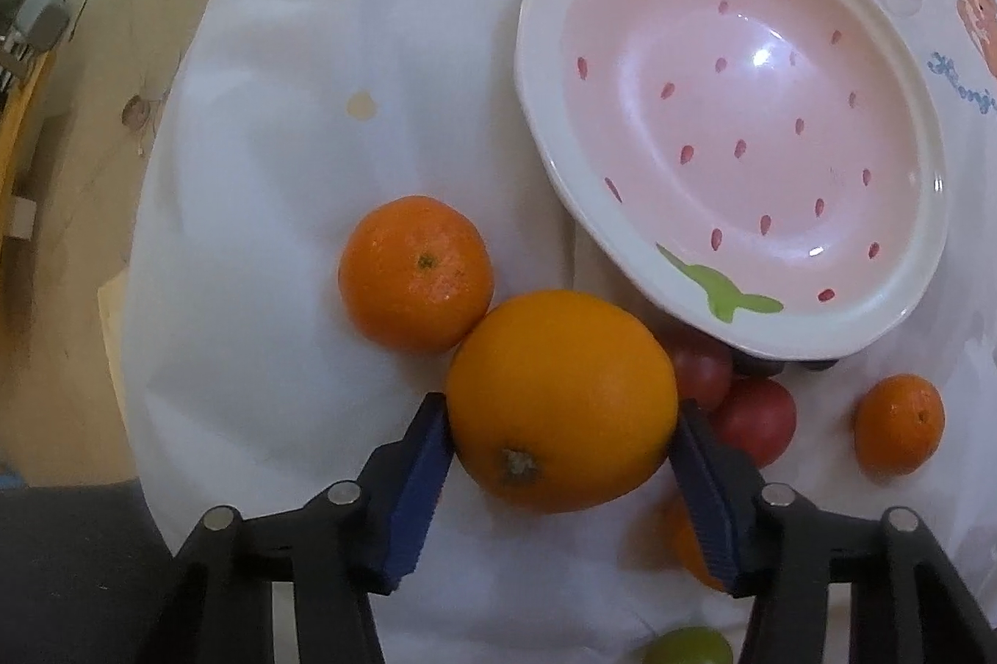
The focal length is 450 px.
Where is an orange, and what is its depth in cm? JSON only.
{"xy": [563, 398], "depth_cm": 9.6}
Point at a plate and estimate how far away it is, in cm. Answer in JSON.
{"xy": [730, 113], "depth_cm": 16.4}
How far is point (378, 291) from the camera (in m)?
0.106
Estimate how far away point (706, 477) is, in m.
0.084
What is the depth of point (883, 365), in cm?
16.1
